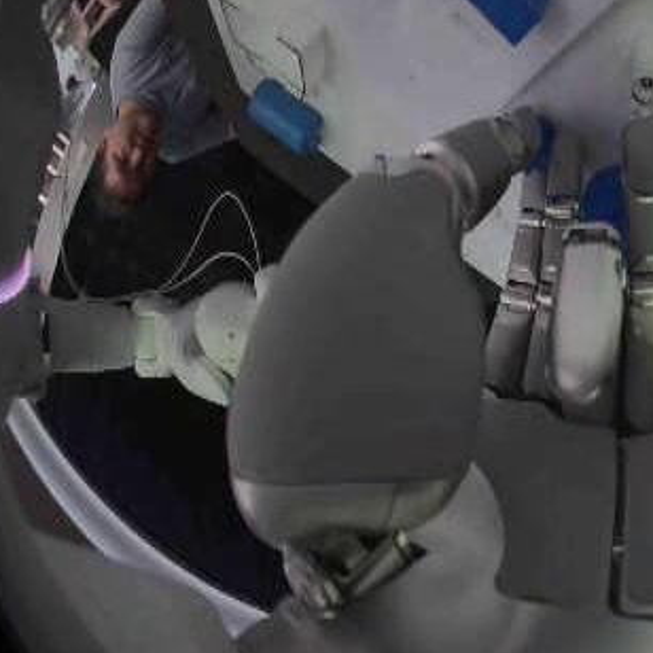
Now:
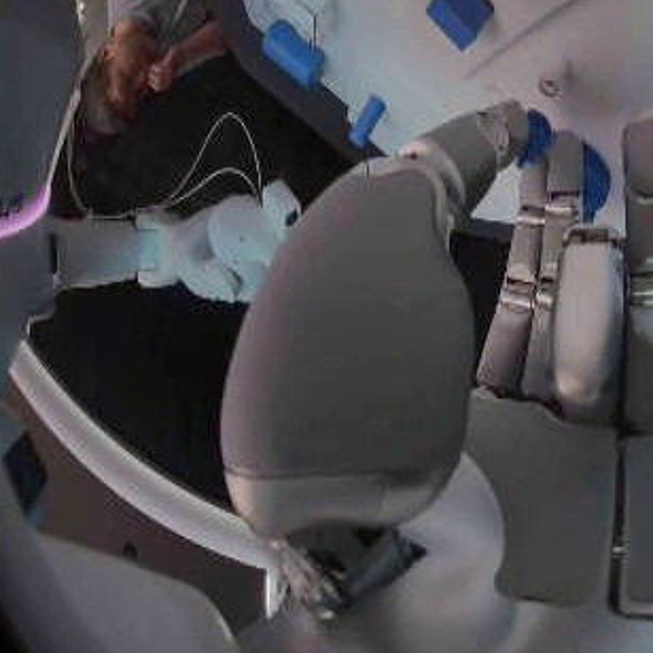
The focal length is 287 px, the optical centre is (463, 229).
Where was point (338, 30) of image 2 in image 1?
[332, 77]
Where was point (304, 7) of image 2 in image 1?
[287, 47]
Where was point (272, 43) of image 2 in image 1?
[259, 105]
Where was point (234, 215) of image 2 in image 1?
[228, 302]
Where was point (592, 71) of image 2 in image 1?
out of view
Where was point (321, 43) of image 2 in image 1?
[314, 99]
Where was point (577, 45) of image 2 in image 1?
out of view
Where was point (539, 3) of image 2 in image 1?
out of view
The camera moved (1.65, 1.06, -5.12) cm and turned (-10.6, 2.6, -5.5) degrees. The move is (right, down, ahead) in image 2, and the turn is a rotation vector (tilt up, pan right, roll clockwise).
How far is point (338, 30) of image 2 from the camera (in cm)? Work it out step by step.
Same point in image 1: (332, 77)
Lens distortion: too large to triangulate
Depth: about 19.7 cm
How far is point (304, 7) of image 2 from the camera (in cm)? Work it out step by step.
Same point in image 1: (287, 47)
Lens distortion: too large to triangulate
Depth: about 15.4 cm
